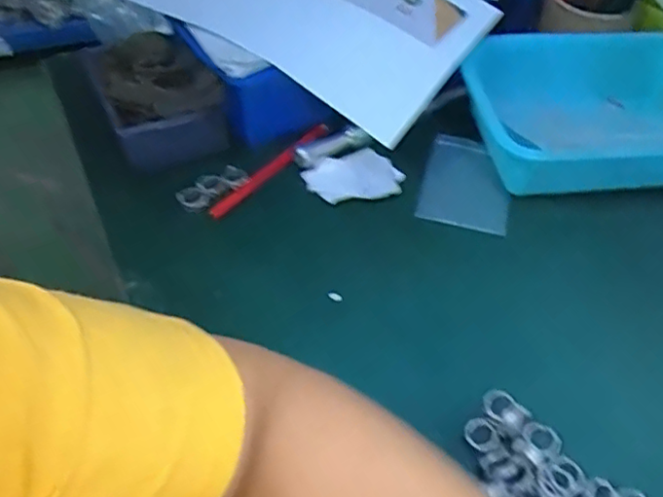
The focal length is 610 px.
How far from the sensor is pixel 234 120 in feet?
1.885

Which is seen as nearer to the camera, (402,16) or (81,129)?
(402,16)

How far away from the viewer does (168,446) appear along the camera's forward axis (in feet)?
0.675

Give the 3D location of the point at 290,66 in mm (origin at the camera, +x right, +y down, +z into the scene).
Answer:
(-74, -336, 1123)

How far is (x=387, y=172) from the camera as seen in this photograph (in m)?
0.560

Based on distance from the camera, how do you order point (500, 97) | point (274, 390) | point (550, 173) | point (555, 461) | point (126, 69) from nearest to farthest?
point (274, 390) → point (555, 461) → point (550, 173) → point (500, 97) → point (126, 69)

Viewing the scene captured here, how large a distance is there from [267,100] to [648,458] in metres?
0.466

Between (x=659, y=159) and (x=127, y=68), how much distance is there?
50.9 centimetres

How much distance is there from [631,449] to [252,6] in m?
0.792

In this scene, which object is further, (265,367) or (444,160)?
(444,160)

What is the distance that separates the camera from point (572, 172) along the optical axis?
0.502m

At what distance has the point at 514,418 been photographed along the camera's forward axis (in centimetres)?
38.8

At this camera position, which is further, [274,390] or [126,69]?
[126,69]

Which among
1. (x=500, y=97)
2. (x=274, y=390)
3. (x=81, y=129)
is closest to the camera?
(x=274, y=390)

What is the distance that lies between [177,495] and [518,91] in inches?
19.29

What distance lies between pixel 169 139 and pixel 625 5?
0.482m

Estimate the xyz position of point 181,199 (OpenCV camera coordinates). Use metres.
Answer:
(-0.128, -0.042, 0.538)

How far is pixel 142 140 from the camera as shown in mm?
562

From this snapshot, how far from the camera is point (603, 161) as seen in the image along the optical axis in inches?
19.22

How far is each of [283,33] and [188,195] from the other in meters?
0.594

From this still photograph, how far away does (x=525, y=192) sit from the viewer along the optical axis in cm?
53.5

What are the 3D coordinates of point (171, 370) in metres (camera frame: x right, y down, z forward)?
(-0.057, 0.044, 0.227)

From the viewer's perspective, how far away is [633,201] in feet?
1.751
